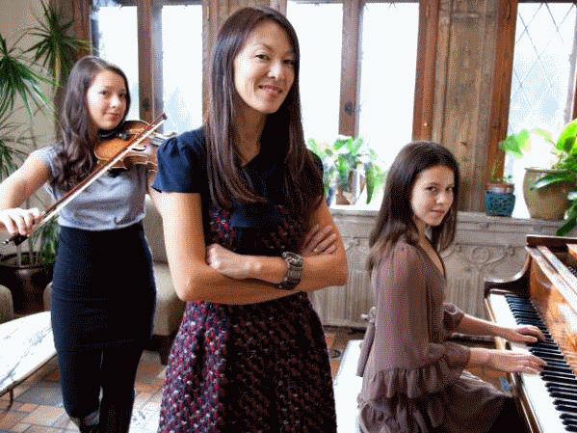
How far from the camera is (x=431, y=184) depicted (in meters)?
1.49

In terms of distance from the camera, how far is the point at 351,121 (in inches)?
147

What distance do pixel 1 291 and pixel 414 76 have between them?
279cm

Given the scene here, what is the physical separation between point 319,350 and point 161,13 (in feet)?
11.5

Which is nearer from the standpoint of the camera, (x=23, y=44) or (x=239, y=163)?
(x=239, y=163)

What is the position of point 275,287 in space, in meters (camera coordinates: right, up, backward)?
(-0.02, -0.13, -0.98)

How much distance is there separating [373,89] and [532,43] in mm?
1025

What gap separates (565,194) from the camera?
317cm

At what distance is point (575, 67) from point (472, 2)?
75cm

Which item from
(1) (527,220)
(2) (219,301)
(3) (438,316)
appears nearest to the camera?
(2) (219,301)

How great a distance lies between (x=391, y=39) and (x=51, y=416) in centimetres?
293

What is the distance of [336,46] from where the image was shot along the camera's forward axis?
12.2 ft

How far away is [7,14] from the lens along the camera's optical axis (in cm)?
391

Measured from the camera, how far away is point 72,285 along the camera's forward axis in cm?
160

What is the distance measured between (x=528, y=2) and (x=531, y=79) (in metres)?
0.47

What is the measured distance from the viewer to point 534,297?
2.03 meters

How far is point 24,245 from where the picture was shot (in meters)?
4.07

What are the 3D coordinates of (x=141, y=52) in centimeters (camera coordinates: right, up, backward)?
(-104, 115, -393)

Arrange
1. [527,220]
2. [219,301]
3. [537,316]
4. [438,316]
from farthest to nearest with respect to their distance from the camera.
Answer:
1. [527,220]
2. [537,316]
3. [438,316]
4. [219,301]

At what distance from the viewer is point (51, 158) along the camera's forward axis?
158 centimetres

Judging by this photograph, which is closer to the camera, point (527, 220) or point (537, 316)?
point (537, 316)

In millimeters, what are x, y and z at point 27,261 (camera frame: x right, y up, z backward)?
(-1808, -314, -3878)

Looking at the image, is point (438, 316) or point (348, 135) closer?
point (438, 316)
